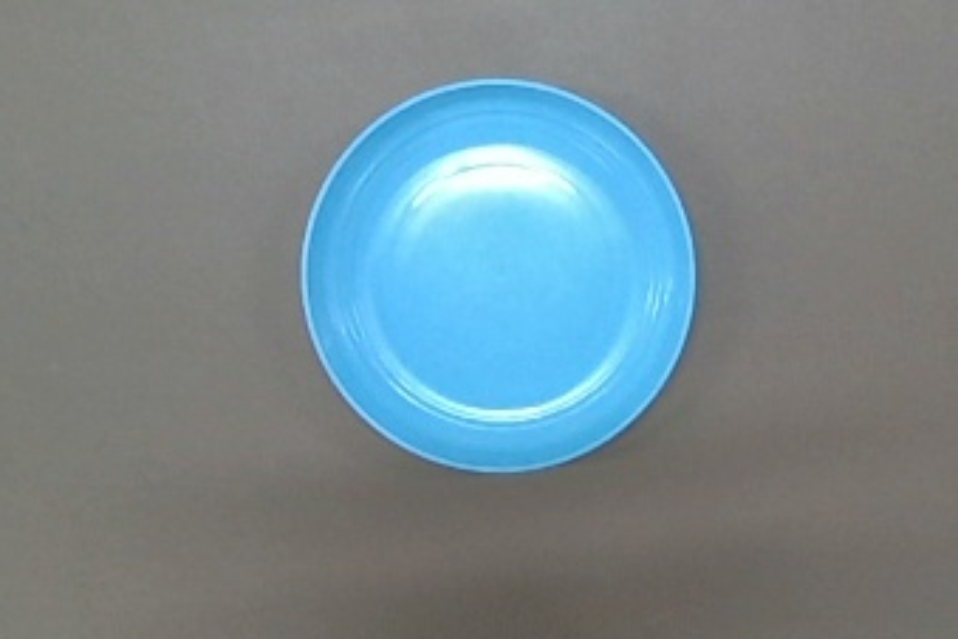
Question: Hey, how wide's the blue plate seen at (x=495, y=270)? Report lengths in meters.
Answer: 0.196

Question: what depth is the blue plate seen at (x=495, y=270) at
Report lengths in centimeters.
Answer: 56.9

